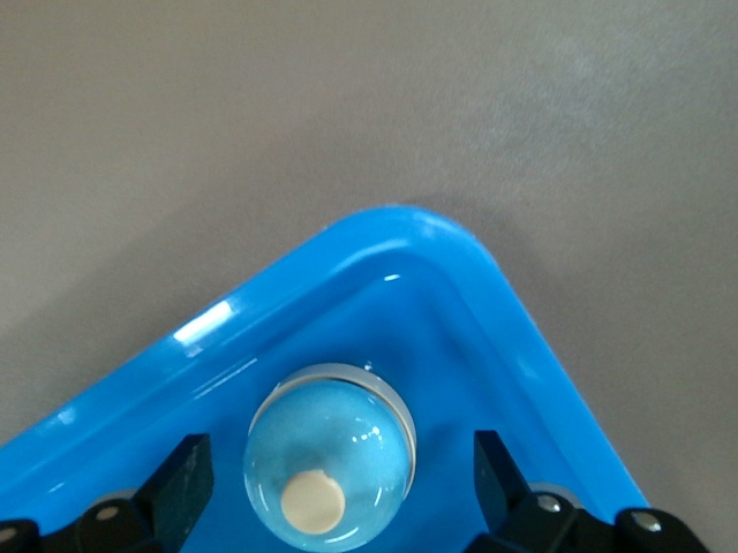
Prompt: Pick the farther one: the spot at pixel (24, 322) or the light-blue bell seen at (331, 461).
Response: The spot at pixel (24, 322).

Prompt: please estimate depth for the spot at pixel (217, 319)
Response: 14.4 cm.

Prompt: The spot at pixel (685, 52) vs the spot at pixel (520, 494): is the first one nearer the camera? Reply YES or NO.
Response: NO.

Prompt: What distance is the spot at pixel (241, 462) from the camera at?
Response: 18.1 cm.

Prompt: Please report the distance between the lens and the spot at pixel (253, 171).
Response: 17.4 cm.

